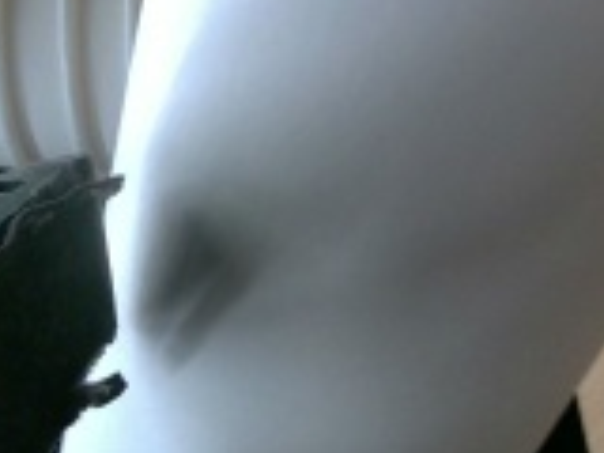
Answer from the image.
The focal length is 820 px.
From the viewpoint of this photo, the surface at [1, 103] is 8.4 in away.
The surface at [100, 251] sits 3.6 in from the camera.
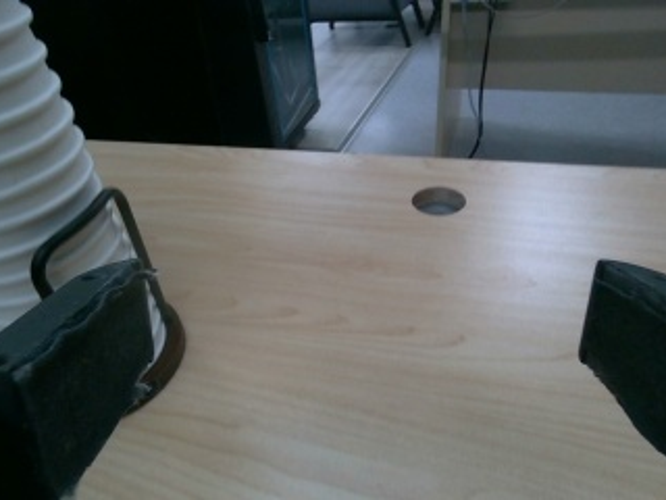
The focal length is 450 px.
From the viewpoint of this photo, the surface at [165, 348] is 11.7 in away.
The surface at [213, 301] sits 13.7 in from the camera.
